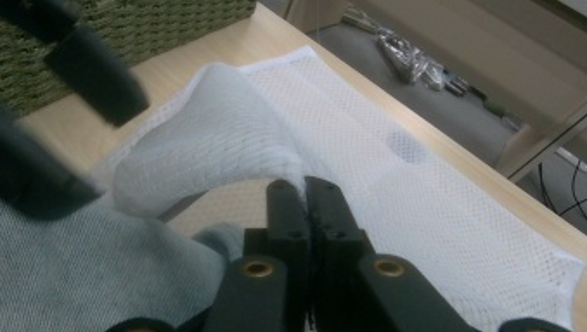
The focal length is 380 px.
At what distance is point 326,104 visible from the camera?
1.326 feet

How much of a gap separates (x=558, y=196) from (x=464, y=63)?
0.532 meters

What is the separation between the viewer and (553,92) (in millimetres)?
1025

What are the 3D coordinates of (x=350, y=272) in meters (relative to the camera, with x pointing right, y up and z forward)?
(0.011, -0.022, 0.077)

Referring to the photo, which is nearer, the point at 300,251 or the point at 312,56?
the point at 300,251

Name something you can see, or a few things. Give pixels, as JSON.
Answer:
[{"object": "mesh bag", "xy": [435, 199]}]

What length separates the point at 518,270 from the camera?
34.5 cm

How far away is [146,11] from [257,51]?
0.460 feet

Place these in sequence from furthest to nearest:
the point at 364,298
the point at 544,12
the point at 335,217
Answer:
the point at 544,12 → the point at 335,217 → the point at 364,298

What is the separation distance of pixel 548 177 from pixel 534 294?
113.0 cm

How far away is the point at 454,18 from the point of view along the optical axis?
3.465 ft

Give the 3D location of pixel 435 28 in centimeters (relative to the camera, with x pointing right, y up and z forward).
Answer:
(39.2, 38.2, 109.3)

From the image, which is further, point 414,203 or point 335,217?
point 414,203

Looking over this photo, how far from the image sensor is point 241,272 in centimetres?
6.9

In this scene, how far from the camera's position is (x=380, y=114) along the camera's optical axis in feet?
1.392

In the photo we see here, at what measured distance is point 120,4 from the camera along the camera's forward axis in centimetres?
29.0

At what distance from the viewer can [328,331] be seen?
0.256 feet
